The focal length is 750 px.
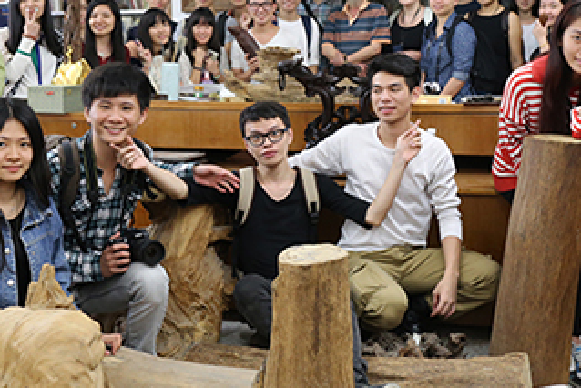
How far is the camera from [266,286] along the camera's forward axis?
7.96 ft

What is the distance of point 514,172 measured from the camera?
256cm

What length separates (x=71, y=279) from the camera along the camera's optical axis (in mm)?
2357

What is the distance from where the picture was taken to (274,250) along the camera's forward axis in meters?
2.52

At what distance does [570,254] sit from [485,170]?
104 cm

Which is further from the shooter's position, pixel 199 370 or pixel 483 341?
pixel 483 341

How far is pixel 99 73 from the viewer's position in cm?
226

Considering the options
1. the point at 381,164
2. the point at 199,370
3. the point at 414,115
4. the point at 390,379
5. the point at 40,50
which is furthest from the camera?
the point at 40,50

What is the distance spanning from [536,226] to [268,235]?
87cm

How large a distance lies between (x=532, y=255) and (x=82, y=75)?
7.28 ft

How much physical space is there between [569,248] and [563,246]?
2 cm

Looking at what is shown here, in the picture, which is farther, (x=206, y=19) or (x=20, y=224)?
(x=206, y=19)

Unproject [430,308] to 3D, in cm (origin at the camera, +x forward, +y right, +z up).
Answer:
(264, 49, -40)

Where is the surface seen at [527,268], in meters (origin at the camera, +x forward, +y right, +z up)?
(2.21, 0.70, -0.22)

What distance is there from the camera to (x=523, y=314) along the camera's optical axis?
2.22 metres

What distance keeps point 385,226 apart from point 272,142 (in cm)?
51

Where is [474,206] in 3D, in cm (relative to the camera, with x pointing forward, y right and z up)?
(287, 71, -5)

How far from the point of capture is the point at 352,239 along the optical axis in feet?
8.62

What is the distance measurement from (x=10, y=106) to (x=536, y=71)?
165 centimetres

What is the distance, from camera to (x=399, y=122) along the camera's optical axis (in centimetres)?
257

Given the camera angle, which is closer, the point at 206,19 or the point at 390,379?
the point at 390,379

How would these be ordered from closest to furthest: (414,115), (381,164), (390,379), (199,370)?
(199,370), (390,379), (381,164), (414,115)

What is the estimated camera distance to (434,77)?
404cm
